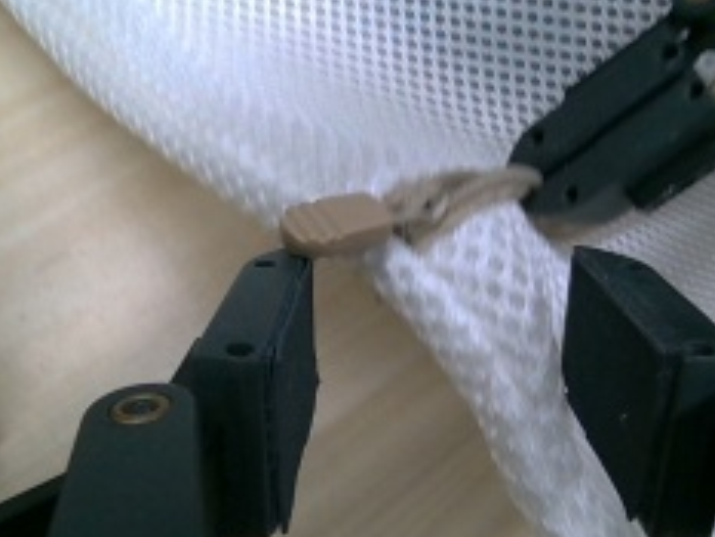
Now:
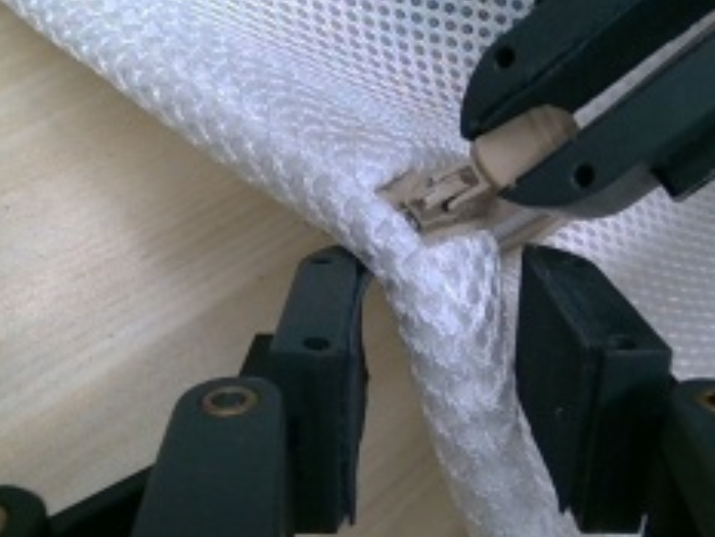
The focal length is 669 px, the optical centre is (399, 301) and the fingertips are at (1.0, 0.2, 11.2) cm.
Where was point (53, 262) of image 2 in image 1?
[122, 300]
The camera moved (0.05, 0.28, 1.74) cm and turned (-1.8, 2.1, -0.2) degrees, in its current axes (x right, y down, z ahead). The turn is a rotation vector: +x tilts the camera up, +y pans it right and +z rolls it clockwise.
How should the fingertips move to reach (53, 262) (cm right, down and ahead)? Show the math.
Match in image 1: (122, 300)
Lens distortion: small
Without the rotation = (122, 300) rotated by (1.8, -2.1, 0.2) degrees = (93, 278)
Disparity in x = 93 - 53 = 40 px
Pixels from centre = 93 - 399 = -306 px
Depth = (focal length * move right - pixels from centre * move ahead) / disparity = (669 * 0.05 - (-306) * 1.74) / 40 = (33.45 - (-532.44)) / 40 = 565.89 / 40 = 14.1 cm
Right of the camera = (x - centre x) * depth / focal length = (53 - 399) * 14.1 / 669 = -7.3 cm
Down from the camera = (y - centre y) * depth / focal length = (262 - 301) * 14.1 / 669 = -0.8 cm
From the fingertips = (right, down, depth) - fingertips = (-7.3, -0.8, 14.1) - (1.0, 0.2, 11.2) = (-8.3, -1.0, 2.9) cm
Would closing now pinch that exact spot? no
